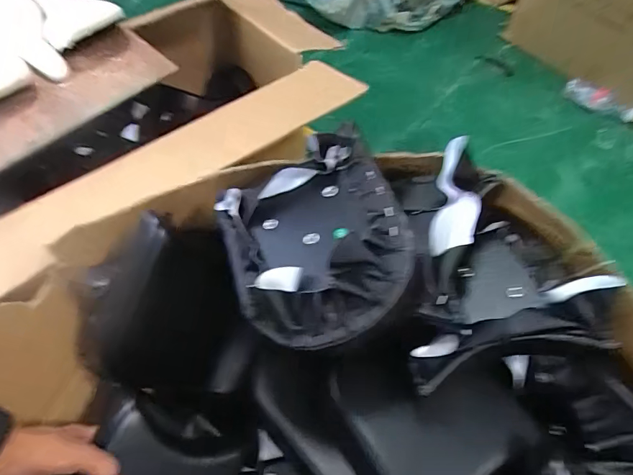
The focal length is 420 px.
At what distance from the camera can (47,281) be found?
1.632 ft

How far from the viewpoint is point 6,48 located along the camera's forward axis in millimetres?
715

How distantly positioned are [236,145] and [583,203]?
2.911ft

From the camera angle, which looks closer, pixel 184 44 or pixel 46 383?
pixel 46 383

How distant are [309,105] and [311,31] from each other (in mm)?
390

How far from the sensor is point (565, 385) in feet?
1.43

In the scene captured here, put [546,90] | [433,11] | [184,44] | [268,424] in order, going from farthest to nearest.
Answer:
[433,11], [546,90], [184,44], [268,424]

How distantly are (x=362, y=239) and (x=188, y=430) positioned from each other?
14.25 inches

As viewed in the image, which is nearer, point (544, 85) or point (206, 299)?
point (206, 299)

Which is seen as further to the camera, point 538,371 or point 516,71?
point 516,71

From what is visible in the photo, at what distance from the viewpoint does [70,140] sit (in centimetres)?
77.2

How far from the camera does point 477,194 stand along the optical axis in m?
0.42

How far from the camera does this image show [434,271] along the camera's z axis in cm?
39.4

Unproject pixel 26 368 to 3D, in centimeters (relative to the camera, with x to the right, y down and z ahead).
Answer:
(-34.1, 15.5, 49.9)

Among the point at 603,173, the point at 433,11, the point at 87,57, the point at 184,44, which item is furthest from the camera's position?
the point at 433,11

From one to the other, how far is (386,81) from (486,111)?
1.111ft

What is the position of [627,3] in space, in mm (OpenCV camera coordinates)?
(764, -575, 1039)

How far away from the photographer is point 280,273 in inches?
14.39

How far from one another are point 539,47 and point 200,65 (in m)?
1.00

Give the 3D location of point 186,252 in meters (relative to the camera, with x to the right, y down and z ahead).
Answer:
(-0.147, 0.017, 0.478)

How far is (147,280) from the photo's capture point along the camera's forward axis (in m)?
0.49

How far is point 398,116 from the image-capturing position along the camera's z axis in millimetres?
1349

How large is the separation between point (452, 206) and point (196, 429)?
41.9 centimetres
